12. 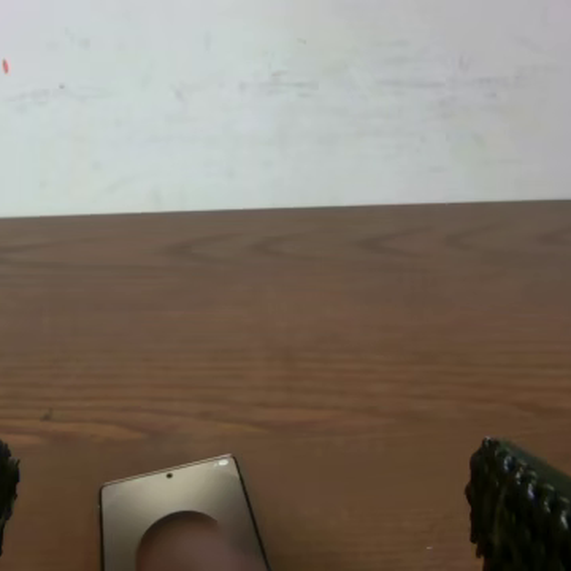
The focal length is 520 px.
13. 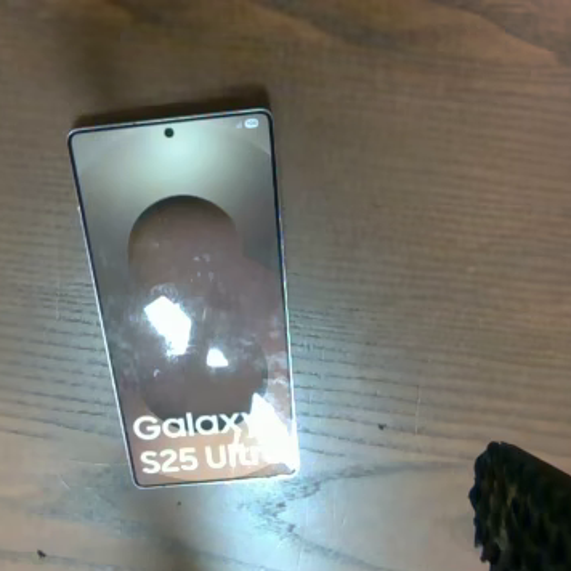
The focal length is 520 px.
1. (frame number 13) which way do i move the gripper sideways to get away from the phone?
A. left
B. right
B. right
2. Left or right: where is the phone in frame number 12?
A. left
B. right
A. left
